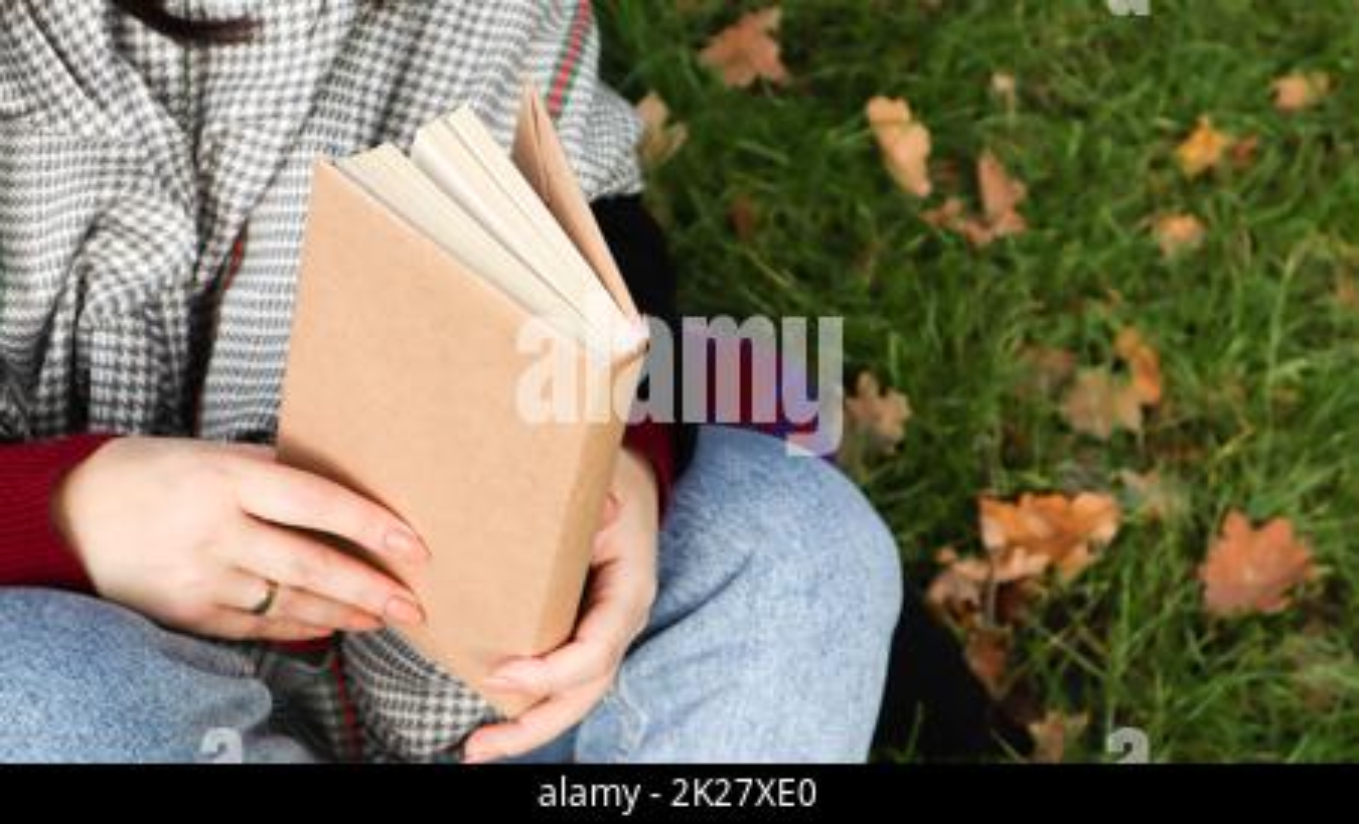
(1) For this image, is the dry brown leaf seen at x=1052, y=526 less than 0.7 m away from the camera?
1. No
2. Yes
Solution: 1
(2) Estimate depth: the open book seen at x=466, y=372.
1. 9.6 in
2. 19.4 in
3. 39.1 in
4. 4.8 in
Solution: 3
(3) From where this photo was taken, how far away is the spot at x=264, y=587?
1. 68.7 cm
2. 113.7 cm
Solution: 2
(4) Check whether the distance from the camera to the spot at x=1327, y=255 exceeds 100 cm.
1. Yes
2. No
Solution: 1
